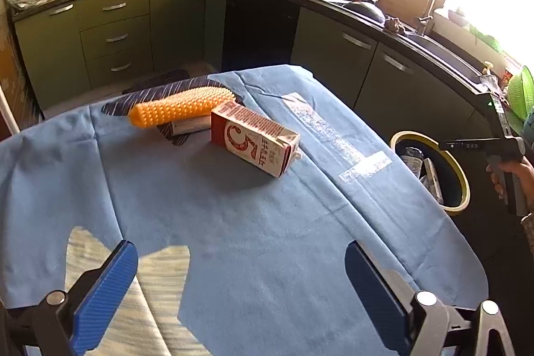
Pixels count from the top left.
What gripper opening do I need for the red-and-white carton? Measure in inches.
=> 2.5
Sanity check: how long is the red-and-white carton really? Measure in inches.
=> 4.7
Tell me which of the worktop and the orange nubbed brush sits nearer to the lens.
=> worktop
